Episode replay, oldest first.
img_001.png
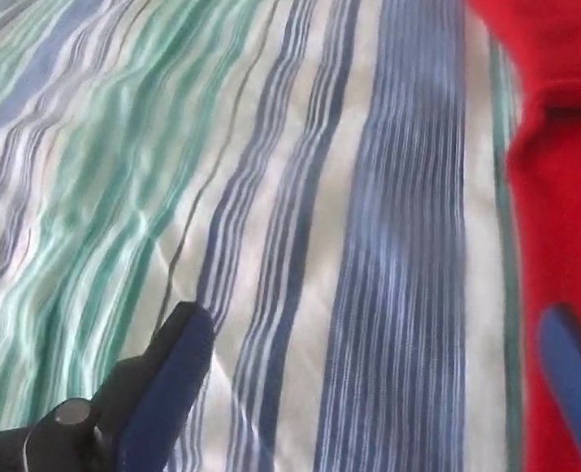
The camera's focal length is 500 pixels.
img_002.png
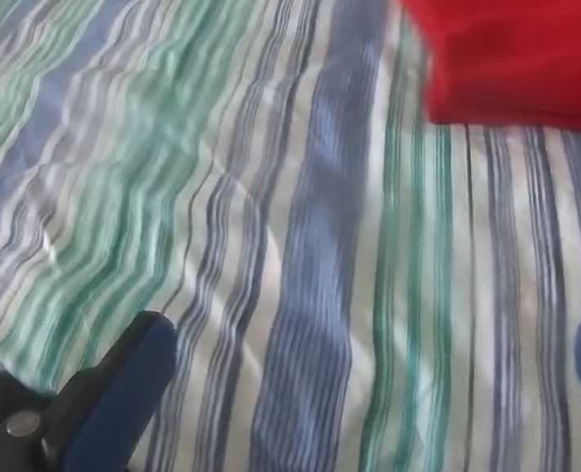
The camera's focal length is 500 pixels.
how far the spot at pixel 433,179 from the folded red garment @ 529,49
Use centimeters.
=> 13.8
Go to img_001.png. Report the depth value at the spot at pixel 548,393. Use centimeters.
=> 15.1
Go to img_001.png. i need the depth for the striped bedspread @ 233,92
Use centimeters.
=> 27.7
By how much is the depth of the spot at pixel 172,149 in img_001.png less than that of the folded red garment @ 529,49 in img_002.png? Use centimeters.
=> 8.0
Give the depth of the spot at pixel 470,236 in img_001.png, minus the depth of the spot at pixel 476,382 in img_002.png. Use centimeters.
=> -7.2
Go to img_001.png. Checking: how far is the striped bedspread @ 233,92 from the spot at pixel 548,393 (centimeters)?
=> 22.2
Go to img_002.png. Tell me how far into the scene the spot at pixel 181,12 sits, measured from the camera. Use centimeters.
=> 50.1
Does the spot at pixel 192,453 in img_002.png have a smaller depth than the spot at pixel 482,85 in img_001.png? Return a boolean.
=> false
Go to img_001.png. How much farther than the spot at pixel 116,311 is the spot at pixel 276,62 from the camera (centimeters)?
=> 6.7
